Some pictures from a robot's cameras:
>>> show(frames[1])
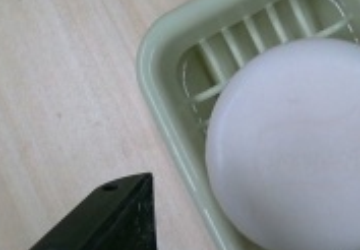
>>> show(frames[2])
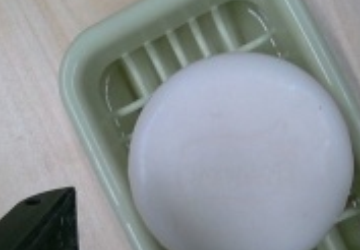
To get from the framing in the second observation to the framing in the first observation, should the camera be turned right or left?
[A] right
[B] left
B
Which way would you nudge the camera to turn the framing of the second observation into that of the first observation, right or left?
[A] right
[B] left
B
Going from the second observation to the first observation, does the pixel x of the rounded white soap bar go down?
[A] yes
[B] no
B
